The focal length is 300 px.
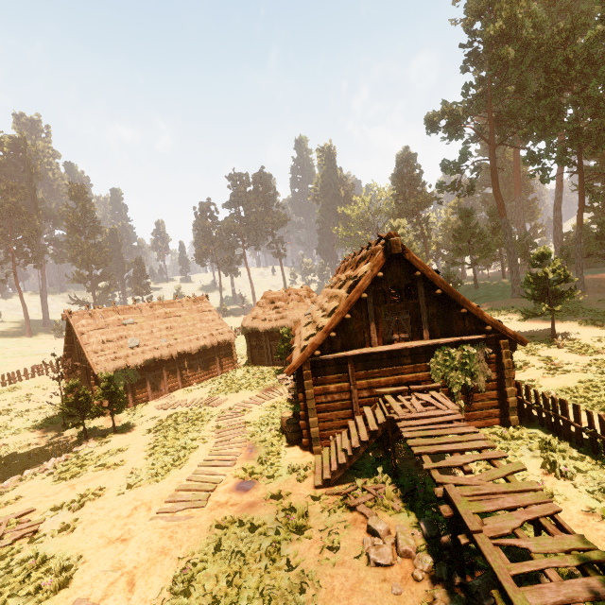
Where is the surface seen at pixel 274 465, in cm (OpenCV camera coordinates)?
(-104, 608, 1128)

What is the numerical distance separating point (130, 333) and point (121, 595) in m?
21.1

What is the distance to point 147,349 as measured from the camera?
24.5 metres

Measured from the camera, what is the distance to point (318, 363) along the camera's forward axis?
11812 mm

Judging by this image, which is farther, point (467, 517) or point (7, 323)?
point (7, 323)

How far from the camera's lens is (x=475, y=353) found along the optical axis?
38.7ft

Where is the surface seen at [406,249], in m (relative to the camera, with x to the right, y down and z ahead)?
(3.91, -2.00, 11.33)

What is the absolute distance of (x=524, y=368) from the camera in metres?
16.2

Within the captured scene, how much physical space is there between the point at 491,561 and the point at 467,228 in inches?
1721

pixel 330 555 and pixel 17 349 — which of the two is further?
pixel 17 349

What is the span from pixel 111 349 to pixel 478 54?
48481mm

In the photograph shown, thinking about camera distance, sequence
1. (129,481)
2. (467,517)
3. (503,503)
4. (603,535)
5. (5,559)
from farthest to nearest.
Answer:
(129,481) → (5,559) → (603,535) → (503,503) → (467,517)

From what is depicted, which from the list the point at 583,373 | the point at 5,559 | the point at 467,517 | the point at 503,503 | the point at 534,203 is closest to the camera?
the point at 467,517

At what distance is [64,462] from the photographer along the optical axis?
1463 centimetres

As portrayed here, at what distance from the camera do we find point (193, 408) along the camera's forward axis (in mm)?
19891

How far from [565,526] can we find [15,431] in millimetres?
29381

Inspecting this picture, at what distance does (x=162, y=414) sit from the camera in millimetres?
19906

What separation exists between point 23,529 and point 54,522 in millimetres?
814

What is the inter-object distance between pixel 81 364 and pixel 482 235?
47.6 metres

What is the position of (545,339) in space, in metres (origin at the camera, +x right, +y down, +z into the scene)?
(16.47, 2.53, 20.47)

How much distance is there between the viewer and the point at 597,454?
9.02 meters

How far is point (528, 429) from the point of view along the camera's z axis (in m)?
11.2

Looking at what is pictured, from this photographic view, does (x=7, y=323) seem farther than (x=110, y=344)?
Yes
